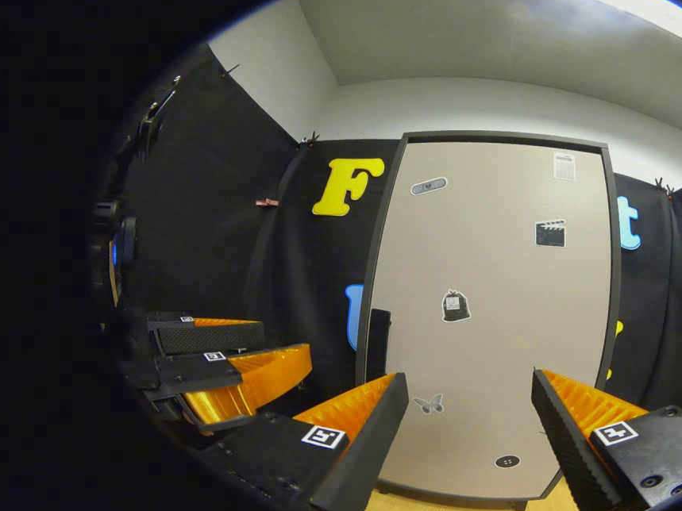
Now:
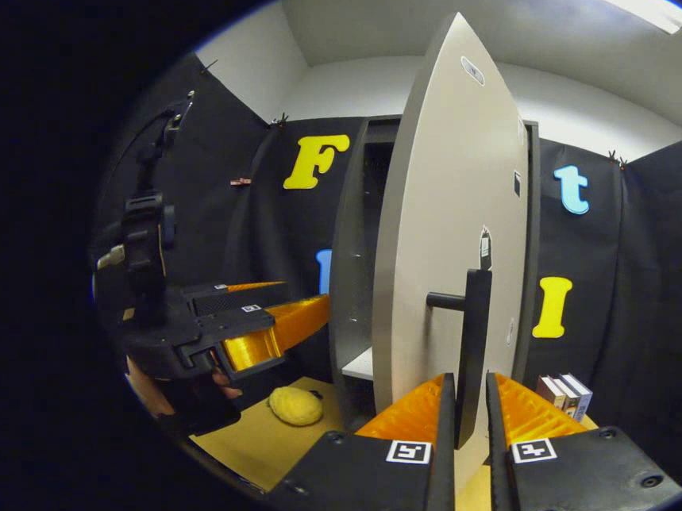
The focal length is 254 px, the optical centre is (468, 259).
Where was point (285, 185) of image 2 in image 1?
[314, 210]
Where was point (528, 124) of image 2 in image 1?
[596, 147]
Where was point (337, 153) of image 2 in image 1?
[371, 178]
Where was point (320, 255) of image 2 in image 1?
[350, 289]
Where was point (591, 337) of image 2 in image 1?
[637, 377]
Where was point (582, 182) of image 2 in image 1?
[632, 214]
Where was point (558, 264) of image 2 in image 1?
hidden
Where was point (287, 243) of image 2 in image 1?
[315, 274]
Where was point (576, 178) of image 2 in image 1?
[626, 211]
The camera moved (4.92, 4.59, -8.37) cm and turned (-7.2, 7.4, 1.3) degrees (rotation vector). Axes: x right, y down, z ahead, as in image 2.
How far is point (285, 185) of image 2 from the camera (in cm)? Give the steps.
Same point in image 1: (314, 210)
Lens distortion: too large to triangulate
Depth ≈ 83.6 cm
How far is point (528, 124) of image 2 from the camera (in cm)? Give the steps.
Same point in image 1: (596, 147)
Lens distortion: too large to triangulate
Depth ≈ 45.3 cm
